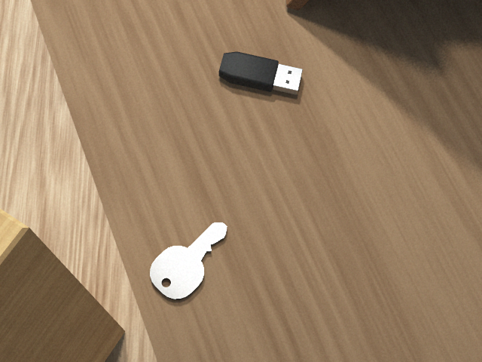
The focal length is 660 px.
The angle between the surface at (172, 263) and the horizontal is 0°.
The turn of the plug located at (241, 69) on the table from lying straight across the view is 13°.
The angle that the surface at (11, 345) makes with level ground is 90°.
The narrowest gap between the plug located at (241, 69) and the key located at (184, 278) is 2.7 inches.
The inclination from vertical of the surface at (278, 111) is 90°.
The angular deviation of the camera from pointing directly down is 21°.
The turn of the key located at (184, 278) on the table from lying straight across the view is 46°.
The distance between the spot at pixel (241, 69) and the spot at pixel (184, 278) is 4.0 inches.
